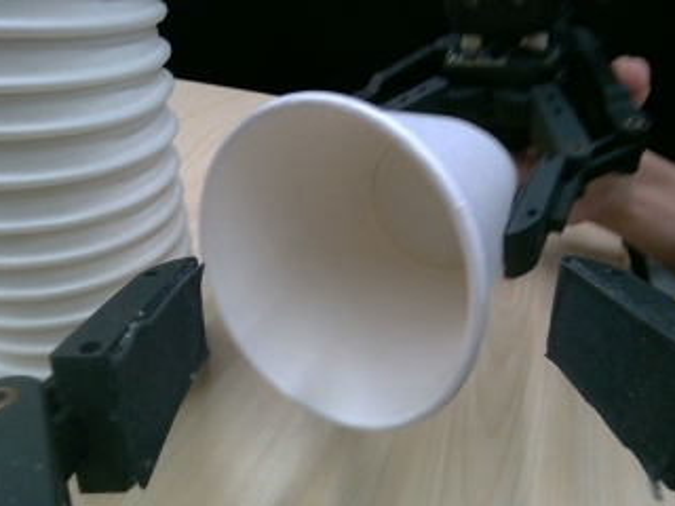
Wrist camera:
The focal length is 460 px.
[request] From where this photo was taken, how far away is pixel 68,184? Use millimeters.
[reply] 127
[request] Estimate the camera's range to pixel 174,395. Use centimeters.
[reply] 8.3
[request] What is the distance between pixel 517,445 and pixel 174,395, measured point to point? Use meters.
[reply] 0.162
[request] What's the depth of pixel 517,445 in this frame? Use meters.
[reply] 0.192
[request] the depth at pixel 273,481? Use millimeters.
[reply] 172
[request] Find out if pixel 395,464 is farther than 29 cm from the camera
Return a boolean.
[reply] False
